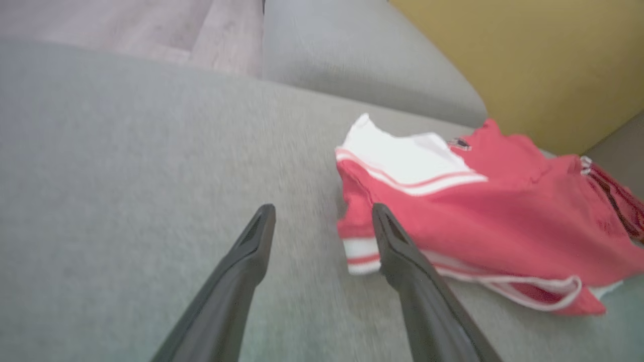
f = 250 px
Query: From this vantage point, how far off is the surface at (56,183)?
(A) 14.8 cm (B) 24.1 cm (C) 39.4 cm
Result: (A)
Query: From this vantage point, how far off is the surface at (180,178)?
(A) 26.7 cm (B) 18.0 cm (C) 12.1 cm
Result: (B)
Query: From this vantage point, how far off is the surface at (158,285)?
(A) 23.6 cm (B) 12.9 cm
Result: (B)
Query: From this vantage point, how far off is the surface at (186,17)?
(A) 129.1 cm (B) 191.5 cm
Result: (A)
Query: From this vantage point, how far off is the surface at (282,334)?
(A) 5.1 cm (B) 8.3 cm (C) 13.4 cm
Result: (C)
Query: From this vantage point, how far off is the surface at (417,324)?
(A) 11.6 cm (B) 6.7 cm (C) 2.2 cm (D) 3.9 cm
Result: (B)
